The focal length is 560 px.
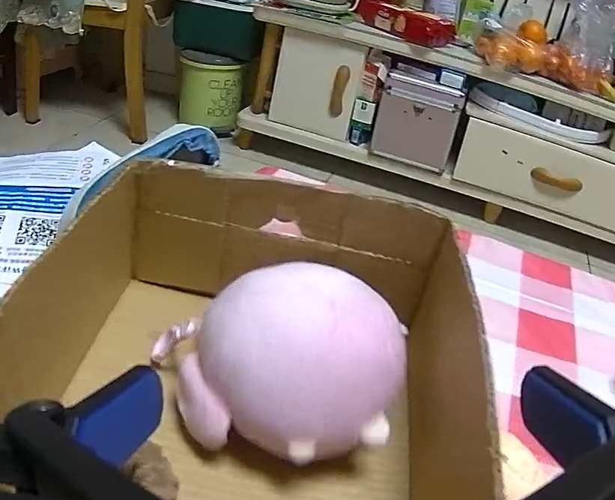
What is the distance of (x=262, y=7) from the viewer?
1315mm

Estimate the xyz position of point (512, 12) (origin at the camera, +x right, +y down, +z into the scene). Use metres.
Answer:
(0.507, -0.597, 1.248)

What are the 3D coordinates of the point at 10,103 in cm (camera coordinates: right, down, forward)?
(-89.6, -43.0, 146.9)

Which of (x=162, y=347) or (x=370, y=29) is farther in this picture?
(x=370, y=29)

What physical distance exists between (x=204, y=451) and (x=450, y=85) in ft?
3.784

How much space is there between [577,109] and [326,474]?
47.16 inches

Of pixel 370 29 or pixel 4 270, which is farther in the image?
pixel 370 29

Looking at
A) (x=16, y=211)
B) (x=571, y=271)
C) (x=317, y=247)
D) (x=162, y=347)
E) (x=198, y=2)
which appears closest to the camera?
(x=162, y=347)

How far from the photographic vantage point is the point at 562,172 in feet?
4.052

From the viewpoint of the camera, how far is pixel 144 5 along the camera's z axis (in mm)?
1290

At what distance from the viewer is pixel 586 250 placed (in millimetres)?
1327

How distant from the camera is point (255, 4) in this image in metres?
1.321

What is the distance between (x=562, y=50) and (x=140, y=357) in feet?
3.963

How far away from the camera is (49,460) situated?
76 mm

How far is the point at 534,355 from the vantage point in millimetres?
377

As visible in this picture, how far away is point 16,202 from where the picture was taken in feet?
1.870

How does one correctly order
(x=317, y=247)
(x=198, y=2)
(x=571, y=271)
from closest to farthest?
(x=317, y=247) → (x=571, y=271) → (x=198, y=2)

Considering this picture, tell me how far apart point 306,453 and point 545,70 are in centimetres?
119.3

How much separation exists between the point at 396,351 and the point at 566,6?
1.390 meters

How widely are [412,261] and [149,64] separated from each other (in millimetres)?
1606

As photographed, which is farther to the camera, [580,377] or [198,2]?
[198,2]

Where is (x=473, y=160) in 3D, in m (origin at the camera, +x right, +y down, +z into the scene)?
(0.400, -0.215, 1.298)

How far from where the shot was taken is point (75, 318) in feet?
0.921
